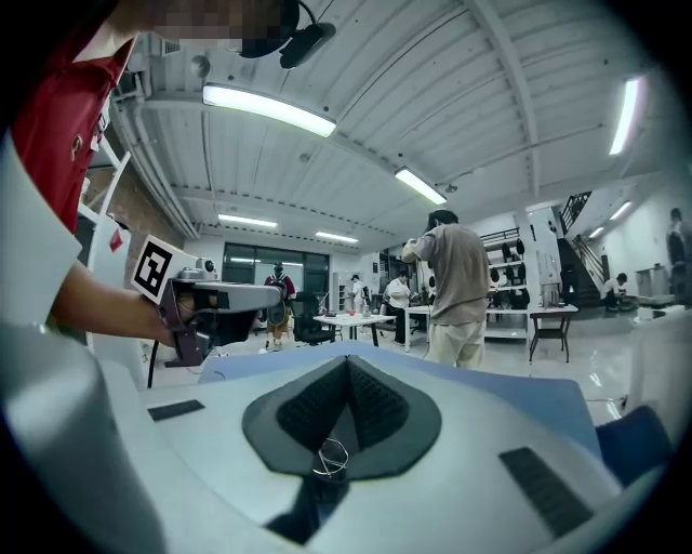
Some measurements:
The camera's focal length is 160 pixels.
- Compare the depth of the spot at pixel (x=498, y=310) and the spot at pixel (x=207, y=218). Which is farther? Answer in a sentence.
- Of the spot at pixel (x=498, y=310) and the spot at pixel (x=207, y=218), the camera is farther from the spot at pixel (x=207, y=218).
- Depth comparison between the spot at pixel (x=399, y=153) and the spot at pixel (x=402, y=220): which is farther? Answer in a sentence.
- As for the spot at pixel (x=399, y=153) and the spot at pixel (x=402, y=220), the farther away is the spot at pixel (x=402, y=220).
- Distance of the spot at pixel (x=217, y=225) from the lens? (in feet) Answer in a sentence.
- The camera is separated from the spot at pixel (x=217, y=225) by 12.0 feet.
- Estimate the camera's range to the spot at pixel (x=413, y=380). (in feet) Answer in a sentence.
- As far as I can tell, the spot at pixel (x=413, y=380) is 1.2 feet from the camera.
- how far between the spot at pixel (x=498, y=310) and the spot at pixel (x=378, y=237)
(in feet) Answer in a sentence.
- A string stretched from the spot at pixel (x=498, y=310) to the spot at pixel (x=378, y=237) would measure 11.7 feet.
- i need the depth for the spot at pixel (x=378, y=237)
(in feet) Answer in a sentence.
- Relative to the camera, the spot at pixel (x=378, y=237) sits at a depth of 15.8 feet.
